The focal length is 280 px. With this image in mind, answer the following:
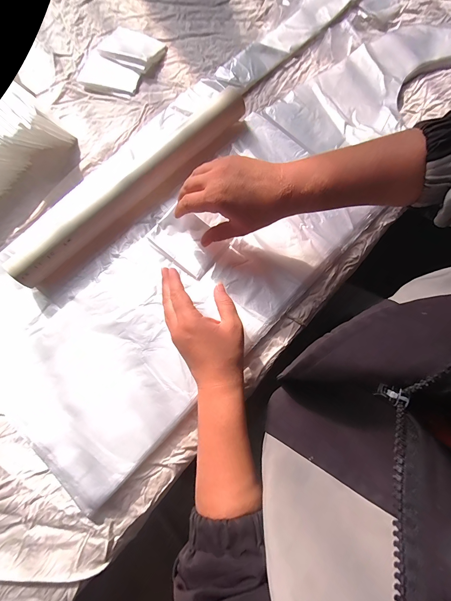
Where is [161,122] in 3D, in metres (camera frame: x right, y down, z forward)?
(-0.090, -0.252, 0.391)

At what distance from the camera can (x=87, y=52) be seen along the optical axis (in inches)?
16.83

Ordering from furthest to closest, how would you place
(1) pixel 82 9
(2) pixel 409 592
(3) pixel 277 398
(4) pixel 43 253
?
(1) pixel 82 9 > (4) pixel 43 253 > (3) pixel 277 398 > (2) pixel 409 592

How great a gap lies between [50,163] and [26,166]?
0.105 ft

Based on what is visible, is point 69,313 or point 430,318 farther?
point 69,313

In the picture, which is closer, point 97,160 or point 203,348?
point 203,348

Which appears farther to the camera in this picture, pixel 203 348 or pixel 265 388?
pixel 265 388

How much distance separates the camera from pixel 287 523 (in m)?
0.171

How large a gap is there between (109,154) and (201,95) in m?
0.159

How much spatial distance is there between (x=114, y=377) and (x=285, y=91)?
471 millimetres

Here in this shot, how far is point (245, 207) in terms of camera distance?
0.277m

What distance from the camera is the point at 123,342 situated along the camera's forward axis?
330 mm

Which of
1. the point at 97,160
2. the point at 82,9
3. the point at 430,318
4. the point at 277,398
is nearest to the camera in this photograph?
the point at 430,318

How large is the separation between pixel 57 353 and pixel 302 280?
1.017ft

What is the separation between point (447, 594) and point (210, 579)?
0.182 m

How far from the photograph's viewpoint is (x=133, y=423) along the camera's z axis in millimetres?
312

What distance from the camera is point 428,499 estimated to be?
11.1 cm

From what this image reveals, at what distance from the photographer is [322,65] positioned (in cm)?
42.2

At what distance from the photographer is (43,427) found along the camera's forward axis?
31.0cm

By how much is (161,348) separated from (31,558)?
251 millimetres

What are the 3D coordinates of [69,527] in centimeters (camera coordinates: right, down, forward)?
(-16.7, 24.4, 29.7)

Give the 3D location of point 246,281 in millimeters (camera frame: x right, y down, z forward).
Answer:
(27, -25, 349)

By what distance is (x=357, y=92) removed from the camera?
1.314 feet
